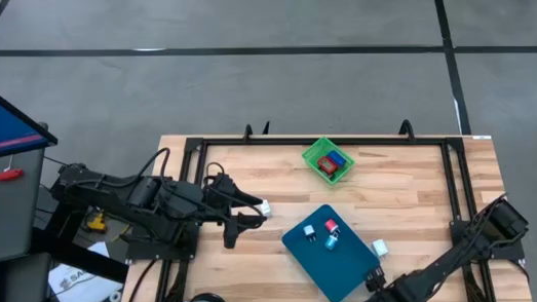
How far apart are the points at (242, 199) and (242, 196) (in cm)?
1.0
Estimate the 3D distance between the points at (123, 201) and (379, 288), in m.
0.638
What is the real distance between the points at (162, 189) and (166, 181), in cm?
7.3
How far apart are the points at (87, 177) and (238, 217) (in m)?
0.320
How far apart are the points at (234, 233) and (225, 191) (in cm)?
8.5
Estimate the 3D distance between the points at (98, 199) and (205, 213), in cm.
31.9
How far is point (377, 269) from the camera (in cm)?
88.2
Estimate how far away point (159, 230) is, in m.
0.875
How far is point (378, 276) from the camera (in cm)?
87.6
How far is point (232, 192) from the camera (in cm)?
66.0
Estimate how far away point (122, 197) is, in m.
0.634
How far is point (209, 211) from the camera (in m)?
0.678
